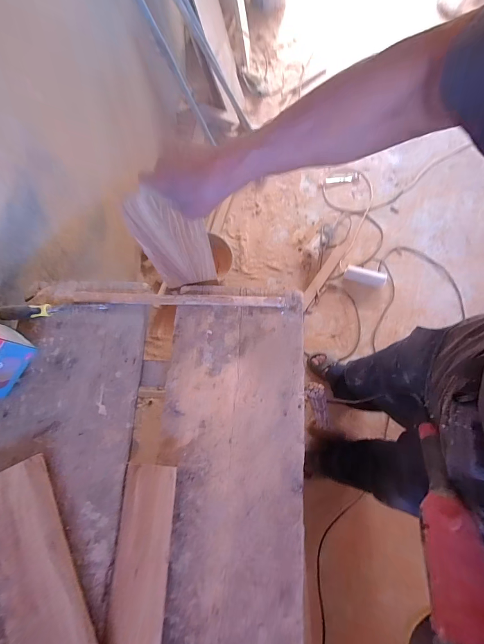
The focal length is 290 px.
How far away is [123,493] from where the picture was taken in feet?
1.851

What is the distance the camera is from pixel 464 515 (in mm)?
385

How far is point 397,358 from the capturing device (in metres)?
0.582

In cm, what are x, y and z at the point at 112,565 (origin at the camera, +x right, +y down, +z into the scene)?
(-24.5, 46.6, 52.4)

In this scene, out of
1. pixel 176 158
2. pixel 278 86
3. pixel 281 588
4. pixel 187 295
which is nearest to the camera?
pixel 176 158

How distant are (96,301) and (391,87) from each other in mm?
661

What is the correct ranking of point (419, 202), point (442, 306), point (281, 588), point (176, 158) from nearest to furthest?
point (176, 158)
point (281, 588)
point (442, 306)
point (419, 202)

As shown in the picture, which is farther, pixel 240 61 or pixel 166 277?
pixel 240 61

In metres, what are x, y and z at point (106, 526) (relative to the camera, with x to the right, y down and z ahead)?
(-0.263, 0.402, 0.544)

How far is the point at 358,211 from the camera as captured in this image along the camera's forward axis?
5.301ft

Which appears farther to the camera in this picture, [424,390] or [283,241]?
[283,241]

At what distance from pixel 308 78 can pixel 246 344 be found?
202.6 centimetres

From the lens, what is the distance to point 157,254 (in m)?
0.567

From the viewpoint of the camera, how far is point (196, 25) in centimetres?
129.0

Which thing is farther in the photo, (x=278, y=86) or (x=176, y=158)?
(x=278, y=86)

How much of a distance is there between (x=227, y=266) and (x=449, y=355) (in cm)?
117.6

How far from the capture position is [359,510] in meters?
1.135

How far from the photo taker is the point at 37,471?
0.569m

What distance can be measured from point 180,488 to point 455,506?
470 mm

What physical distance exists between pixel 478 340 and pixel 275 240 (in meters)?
1.257

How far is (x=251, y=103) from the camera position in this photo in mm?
1863

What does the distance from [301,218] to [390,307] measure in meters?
0.674

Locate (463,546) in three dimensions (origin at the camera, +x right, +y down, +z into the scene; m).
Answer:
(0.311, 0.314, 0.366)
